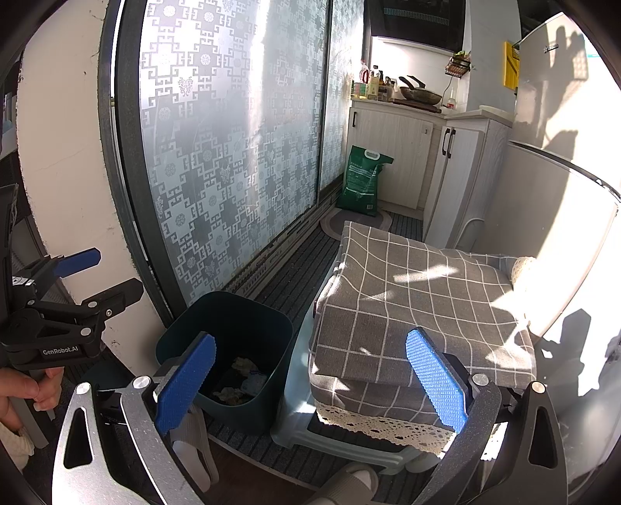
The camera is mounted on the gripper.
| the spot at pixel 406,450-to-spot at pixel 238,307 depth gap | 18.3 cm. |
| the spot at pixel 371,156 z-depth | 136.8 cm. |
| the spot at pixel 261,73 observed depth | 51.0 cm. |
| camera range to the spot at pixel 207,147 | 46.7 cm. |
